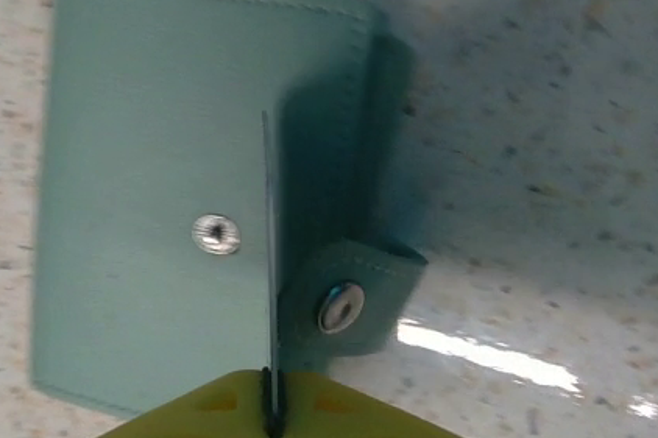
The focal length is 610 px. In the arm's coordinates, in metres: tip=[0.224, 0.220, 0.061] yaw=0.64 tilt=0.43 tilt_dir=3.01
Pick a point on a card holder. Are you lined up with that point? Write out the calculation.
Card holder: pixel (191, 208)
Spot straight below the gripper: (326, 328)
Gap right in the picture ≈ -0.030 m
Gap up in the picture ≈ 0.023 m
Picture right, in the arm's axes = (cos(yaw), sin(yaw)) = (cos(0.64), sin(0.64)) = (0.802, 0.597)
Picture up, in the arm's axes = (-sin(yaw), cos(yaw)) = (-0.597, 0.802)
Move = gap right · picture right + gap up · picture up = -0.030 · (0.802, 0.597) + 0.023 · (-0.597, 0.802) = (-0.038, 0.001) m
Goal = tip + move = (0.224, 0.220) + (-0.038, 0.001) = (0.186, 0.221) m
Length of the move = √((-0.038)² + 0.001²) = 0.038 m
Lined up (within 0.02 m)? 0.038 ≥ 0.02, so no
